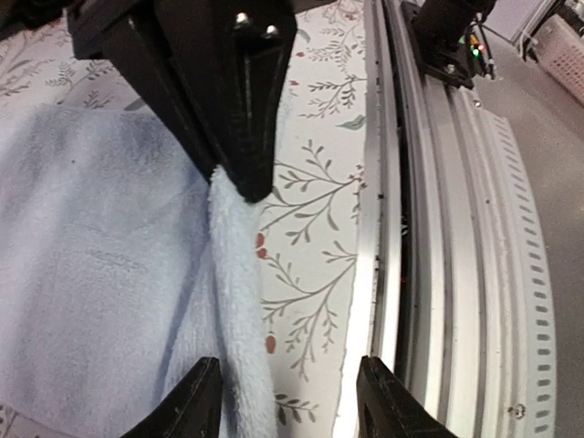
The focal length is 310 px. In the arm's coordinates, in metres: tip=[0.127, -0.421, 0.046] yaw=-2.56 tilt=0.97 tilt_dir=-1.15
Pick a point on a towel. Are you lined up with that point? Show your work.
Towel: pixel (130, 269)
Spot straight below the gripper: (271, 372)
Error right in the picture ≈ -0.066 m
Error up in the picture ≈ 0.040 m
Picture right, in the arm's axes = (cos(yaw), sin(yaw)) = (cos(-2.56), sin(-2.56)) = (-0.836, -0.549)
Picture up, in the arm's axes = (-sin(yaw), cos(yaw)) = (0.549, -0.836)
Move = error right × picture right + error up × picture up = -0.066 × (-0.836, -0.549) + 0.040 × (0.549, -0.836) = (0.077, 0.003) m
Goal = tip + move = (0.127, -0.421) + (0.077, 0.003) = (0.204, -0.418) m
Distance to move = √(0.077² + 0.003²) = 0.077 m
Lined up (within 0.02 m)? 0.077 ≥ 0.02, so no
